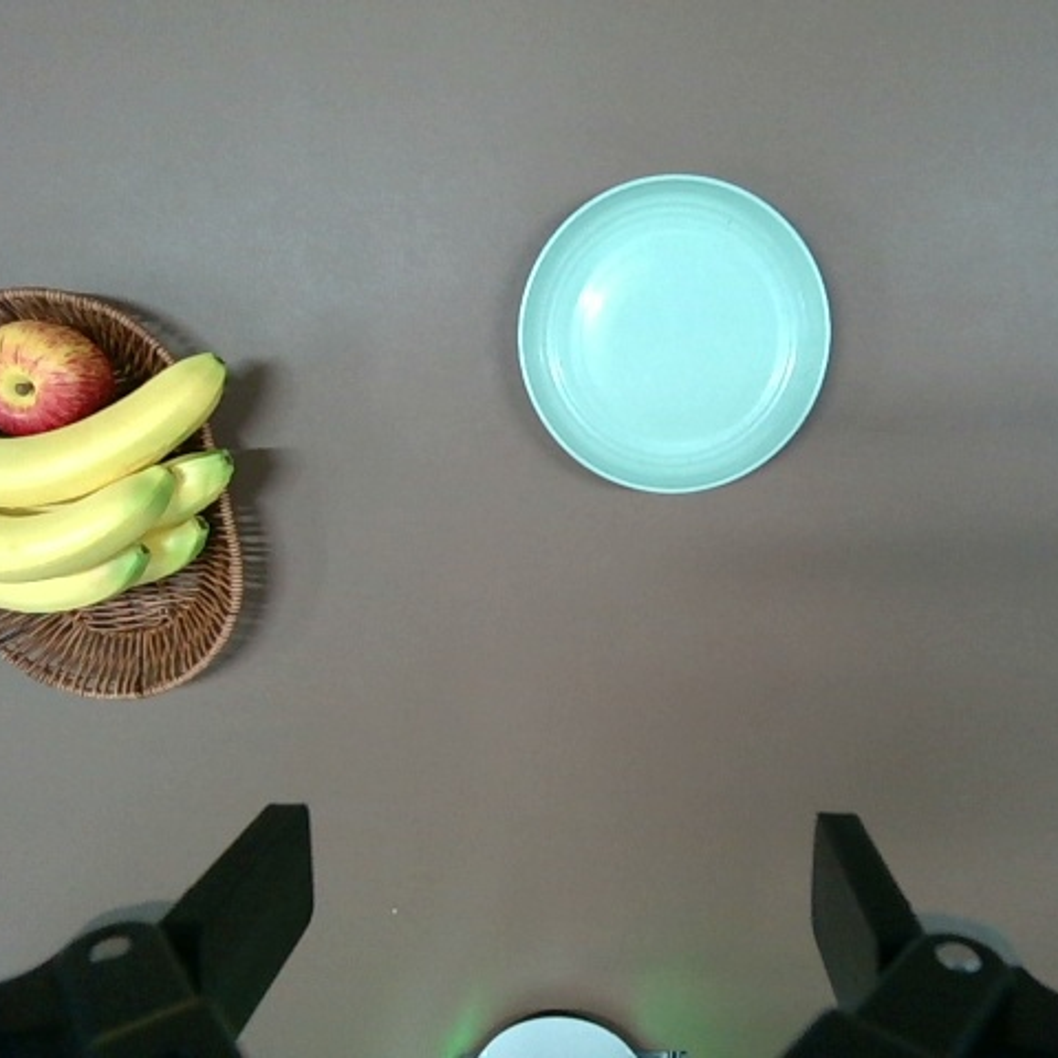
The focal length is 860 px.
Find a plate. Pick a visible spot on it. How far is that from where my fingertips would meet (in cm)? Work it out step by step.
Where the fingertips would meet: pixel (563, 861), depth ≈ 16.4 cm
Plate: pixel (677, 314), depth ≈ 56.2 cm
Forward = object depth - fingertip depth = 56.2 - 16.4 = 39.8 cm
Right of the fingertips ≈ 5.0 cm
Down from the fingertips ≈ -21.0 cm
Total distance = √(forward² + right² + down²) = √(39.8² + 5.0² + (-21.0)²) = 45.3 cm
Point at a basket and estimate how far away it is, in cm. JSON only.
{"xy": [137, 644], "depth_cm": 61.1}
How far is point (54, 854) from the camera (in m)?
0.669
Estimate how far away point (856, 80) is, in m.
0.530
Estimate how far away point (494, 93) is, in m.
0.532
